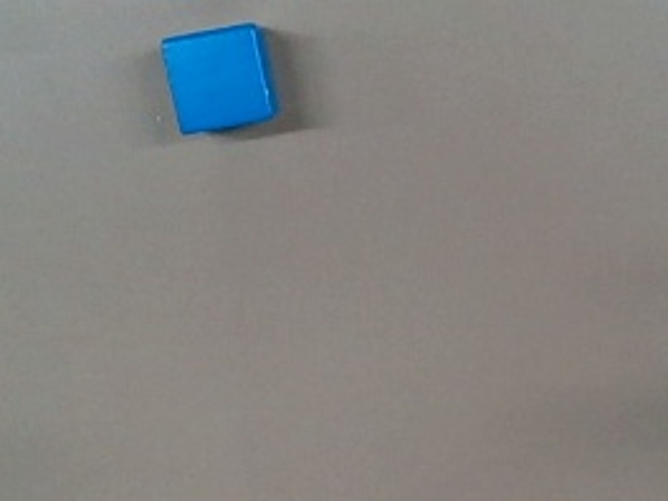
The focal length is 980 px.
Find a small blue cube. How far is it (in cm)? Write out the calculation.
Pixel: (218, 69)
Edges: (171, 89), (270, 69)
Apparent size = √((270 - 171)² + (89 - 69)²) = 101 px
Actual size ≈ 5.2 cm
Depth = focal length · actual size / apparent size = 980 · 5.2 / 101 = 50.5 cm
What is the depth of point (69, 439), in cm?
60.6
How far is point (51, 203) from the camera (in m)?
0.566
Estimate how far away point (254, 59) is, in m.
0.501
